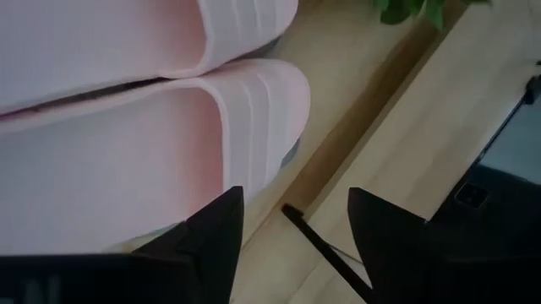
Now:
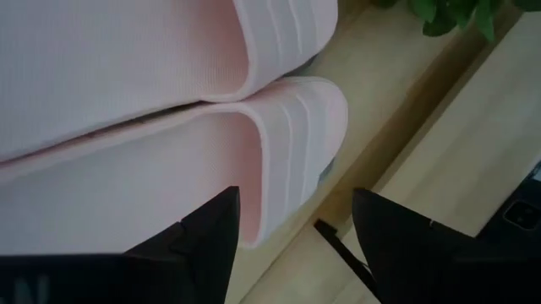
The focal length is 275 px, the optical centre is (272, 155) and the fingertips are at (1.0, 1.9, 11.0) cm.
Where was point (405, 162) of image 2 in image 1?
[365, 146]
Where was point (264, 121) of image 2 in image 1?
[224, 98]
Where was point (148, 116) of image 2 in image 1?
[102, 91]
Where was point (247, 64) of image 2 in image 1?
[204, 39]
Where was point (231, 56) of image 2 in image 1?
[187, 31]
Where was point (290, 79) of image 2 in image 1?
[250, 61]
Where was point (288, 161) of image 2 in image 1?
[250, 139]
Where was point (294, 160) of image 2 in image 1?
[256, 138]
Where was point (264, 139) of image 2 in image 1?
[224, 115]
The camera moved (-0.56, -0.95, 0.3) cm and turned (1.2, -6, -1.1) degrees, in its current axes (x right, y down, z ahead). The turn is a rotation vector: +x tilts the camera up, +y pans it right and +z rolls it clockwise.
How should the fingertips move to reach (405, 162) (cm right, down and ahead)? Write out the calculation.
In image 1: (365, 146)
Lens distortion: small
Corrected for the turn = (365, 146) rotated by (-1.2, 6, 1.1) degrees = (398, 154)
Shift in y = 154 - 162 = -8 px, too small to triangulate
Estimated depth ≈ 28.9 cm
Right of the camera = (x - centre x) × depth / focal length = (405 - 272) × 28.9 / 275 = 14.0 cm
Down from the camera = (y - centre y) × depth / focal length = (162 - 155) × 28.9 / 275 = 0.7 cm
Offset = (right, down, depth) - fingertips = (14.0, 0.7, 28.9) - (1.0, 1.9, 11.0) = (13.0, -1.2, 17.9) cm
Between the fingers? no
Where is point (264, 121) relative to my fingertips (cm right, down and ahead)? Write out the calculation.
In image 1: (224, 98)
Lens distortion: small
Corrected for the turn = (224, 98) rotated by (-1.2, 6, 1.1) degrees = (254, 104)
Shift in y = 104 - 121 = -17 px
Pixels from centre = 104 - 155 = -51 px
Depth = (focal length × move down - pixels from centre × move ahead) / shift = (275 × (-0.95) - (-51) × 0.3) / (-17) = (-261.25 - (-15.3)) / (-17) = -245.95 / (-17) = 14.5 cm
Right of the camera = (x - centre x) × depth / focal length = (264 - 272) × 14.5 / 275 = -0.4 cm
Down from the camera = (y - centre y) × depth / focal length = (121 - 155) × 14.5 / 275 = -1.8 cm
Offset = (right, down, depth) - fingertips = (-0.4, -1.8, 14.5) - (1.0, 1.9, 11.0) = (-1.4, -3.7, 3.5) cm
Between the fingers? no
